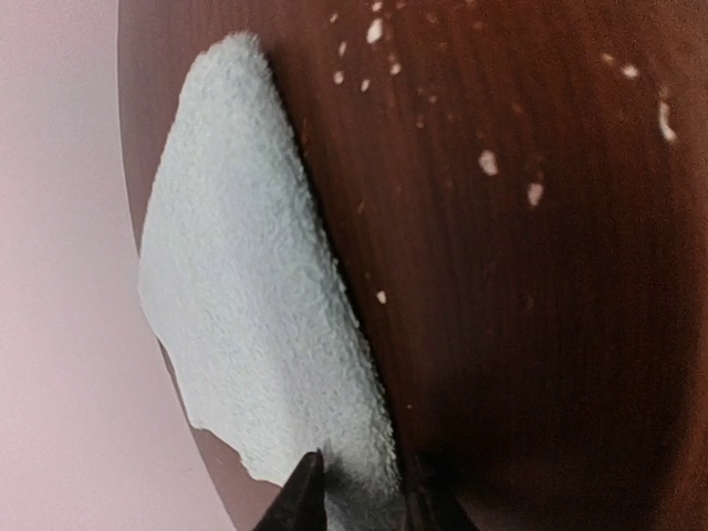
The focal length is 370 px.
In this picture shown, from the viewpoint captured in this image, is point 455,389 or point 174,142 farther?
point 174,142

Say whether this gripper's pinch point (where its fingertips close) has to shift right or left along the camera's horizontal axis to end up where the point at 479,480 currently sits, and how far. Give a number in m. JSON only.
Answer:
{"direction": "right", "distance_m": 0.027}

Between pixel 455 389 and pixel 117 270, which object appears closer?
pixel 455 389

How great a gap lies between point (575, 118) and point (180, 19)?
0.221 metres

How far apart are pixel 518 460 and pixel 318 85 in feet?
0.332

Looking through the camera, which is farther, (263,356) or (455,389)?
(263,356)

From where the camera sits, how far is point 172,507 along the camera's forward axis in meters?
0.483

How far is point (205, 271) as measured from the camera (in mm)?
148

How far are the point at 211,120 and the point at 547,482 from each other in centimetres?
13.7

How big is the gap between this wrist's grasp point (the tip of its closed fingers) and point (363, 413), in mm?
16

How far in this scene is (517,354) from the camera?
64 mm

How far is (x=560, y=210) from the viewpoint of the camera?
0.171 feet

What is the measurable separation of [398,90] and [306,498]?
0.293ft

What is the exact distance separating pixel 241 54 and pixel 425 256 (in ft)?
0.270

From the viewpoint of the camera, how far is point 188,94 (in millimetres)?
112

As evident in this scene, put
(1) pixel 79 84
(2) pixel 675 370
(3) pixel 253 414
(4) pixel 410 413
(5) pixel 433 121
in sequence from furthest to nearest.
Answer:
1. (1) pixel 79 84
2. (3) pixel 253 414
3. (4) pixel 410 413
4. (5) pixel 433 121
5. (2) pixel 675 370

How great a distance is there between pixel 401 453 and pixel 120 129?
56.9 cm

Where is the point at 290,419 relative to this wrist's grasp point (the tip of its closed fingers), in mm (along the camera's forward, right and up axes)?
(29, -27, 3)

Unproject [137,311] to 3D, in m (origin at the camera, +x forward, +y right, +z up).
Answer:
(0.470, -0.326, -0.049)

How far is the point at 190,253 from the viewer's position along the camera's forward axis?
15.6 centimetres

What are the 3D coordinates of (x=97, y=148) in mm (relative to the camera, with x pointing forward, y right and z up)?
(422, -383, 185)

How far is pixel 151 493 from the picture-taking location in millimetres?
463

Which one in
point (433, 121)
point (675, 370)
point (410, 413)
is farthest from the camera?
point (410, 413)

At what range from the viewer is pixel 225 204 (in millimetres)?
117

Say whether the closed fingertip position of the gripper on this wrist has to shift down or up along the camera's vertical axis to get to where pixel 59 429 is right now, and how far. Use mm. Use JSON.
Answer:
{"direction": "down", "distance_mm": 167}

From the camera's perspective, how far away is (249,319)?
0.409 feet

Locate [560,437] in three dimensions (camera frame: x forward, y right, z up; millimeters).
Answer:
(59, 37, -30)
